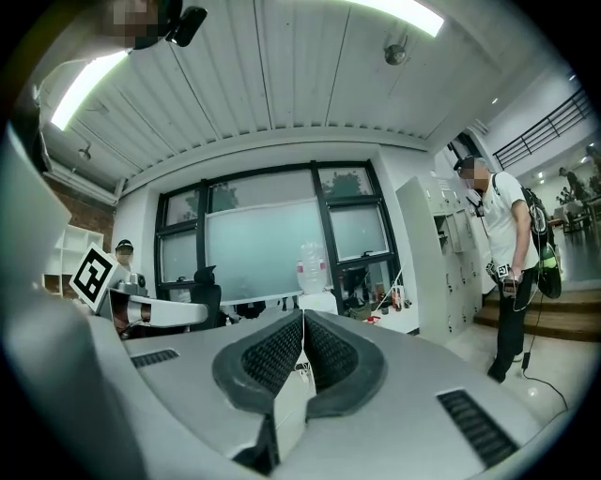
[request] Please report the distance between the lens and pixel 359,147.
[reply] Pixel 359,147 appears at a camera distance of 1.75 meters.
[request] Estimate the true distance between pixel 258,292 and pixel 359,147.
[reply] The actual distance between pixel 258,292 and pixel 359,147 is close to 2.42 meters.
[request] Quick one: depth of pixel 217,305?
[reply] Pixel 217,305 appears at a camera distance of 0.99 meters.
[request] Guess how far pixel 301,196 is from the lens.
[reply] The distance between the lens and pixel 301,196 is 1.92 meters.
